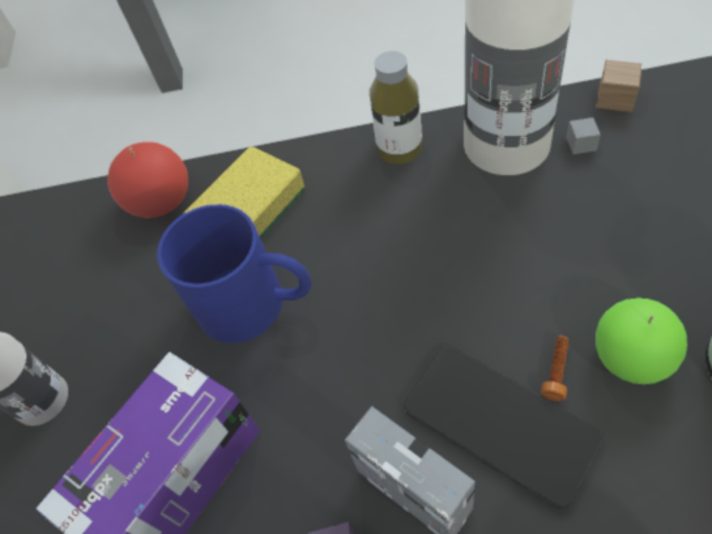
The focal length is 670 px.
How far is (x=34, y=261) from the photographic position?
674mm

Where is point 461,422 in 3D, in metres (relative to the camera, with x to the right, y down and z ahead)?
(0.083, 0.121, 0.521)

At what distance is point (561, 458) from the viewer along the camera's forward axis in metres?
0.50

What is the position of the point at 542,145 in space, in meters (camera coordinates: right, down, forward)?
(0.181, -0.118, 0.636)

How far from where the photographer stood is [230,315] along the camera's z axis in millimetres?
554

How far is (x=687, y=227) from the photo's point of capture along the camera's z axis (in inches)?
23.56

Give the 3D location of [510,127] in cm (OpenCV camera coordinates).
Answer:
(14.1, -12.8, 60.2)

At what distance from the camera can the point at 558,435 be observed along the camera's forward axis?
19.89 inches

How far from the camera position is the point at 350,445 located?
45.4 cm

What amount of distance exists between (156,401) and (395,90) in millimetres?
339

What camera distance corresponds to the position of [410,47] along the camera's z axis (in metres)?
2.04

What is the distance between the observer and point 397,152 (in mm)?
668

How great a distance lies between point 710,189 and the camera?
24.31 inches

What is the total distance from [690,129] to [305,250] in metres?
0.41
